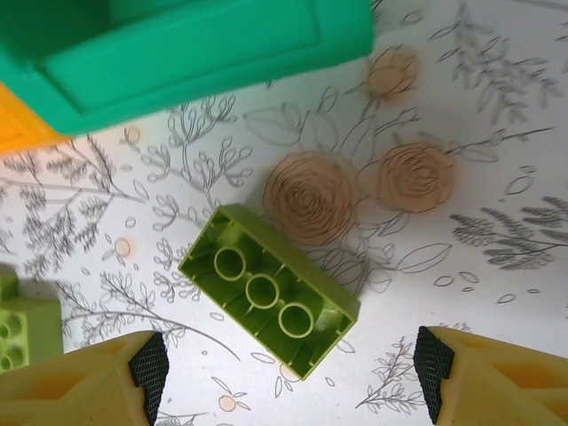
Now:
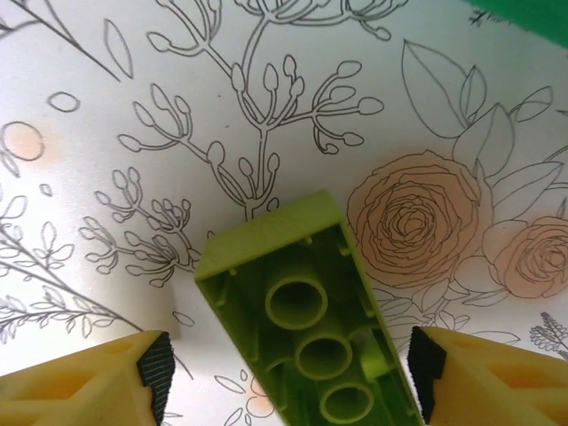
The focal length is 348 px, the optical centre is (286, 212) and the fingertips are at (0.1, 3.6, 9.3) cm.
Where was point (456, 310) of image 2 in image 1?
[379, 242]
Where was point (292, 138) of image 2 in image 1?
[219, 187]
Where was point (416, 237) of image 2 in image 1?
[314, 206]
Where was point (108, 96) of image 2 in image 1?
[144, 210]
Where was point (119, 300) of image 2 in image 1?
[182, 316]
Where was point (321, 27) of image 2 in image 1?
[207, 133]
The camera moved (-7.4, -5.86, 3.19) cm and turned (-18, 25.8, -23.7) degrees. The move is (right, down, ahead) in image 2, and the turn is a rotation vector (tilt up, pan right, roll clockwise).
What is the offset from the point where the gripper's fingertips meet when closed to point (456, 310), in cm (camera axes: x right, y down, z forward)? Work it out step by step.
Match in image 1: (379, 242)
Lens distortion: small
Corrected for the turn = (379, 242) rotated by (18, -25.8, 23.7) degrees = (226, 135)
Disparity in x = 226 - 456 = -230 px
Pixels from centre = 226 - 286 = -60 px
Depth = (focal length · move right - pixels from centre · move ahead) / disparity = (348 · (-7.4) - (-60) · 3.19) / (-230) = (-2575.2 - (-191.4)) / (-230) = -2383.8 / (-230) = 10.4 cm
Right of the camera = (x - centre x) · depth / focal length = (456 - 286) · 10.4 / 348 = 5.1 cm
Down from the camera = (y - centre y) · depth / focal length = (310 - 212) · 10.4 / 348 = 2.9 cm
Offset = (right, down, depth) - fingertips = (5.1, 2.9, 10.4) - (0.1, 3.6, 9.3) = (5.0, -0.7, 1.1) cm
Is that point where the fingertips would close? no
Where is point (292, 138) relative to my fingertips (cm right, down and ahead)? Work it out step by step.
Match in image 1: (219, 187)
Lens distortion: small
Corrected for the turn = (219, 187) rotated by (18, -25.8, 23.7) degrees = (63, -22)
Disparity in x = 63 - 292 = -229 px
Pixels from centre = 63 - 286 = -223 px
Depth = (focal length · move right - pixels from centre · move ahead) / disparity = (348 · (-7.4) - (-223) · 3.19) / (-229) = (-2575.2 - (-711.37)) / (-229) = -1863.83 / (-229) = 8.1 cm
Right of the camera = (x - centre x) · depth / focal length = (292 - 286) · 8.1 / 348 = 0.1 cm
Down from the camera = (y - centre y) · depth / focal length = (138 - 212) · 8.1 / 348 = -1.7 cm
Offset = (right, down, depth) - fingertips = (0.1, -1.7, 8.1) - (0.1, 3.6, 9.3) = (0.0, -5.3, -1.2) cm
Is that point where the fingertips would close? no
